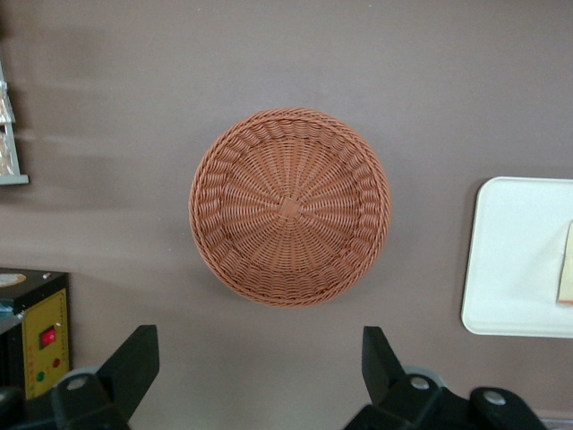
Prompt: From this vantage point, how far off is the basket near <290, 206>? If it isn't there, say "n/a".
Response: 54.5 cm

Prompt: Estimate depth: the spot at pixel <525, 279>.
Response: 57.4 cm

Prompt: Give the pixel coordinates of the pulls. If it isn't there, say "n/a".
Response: n/a

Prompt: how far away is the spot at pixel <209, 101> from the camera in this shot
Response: 53.3 cm

